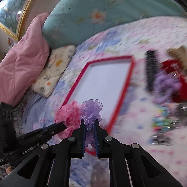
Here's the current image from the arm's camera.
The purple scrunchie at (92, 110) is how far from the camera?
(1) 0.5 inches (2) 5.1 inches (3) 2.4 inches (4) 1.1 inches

(2)

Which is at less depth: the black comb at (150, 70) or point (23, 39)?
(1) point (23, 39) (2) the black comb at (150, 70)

(2)

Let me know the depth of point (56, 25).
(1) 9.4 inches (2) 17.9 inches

(2)

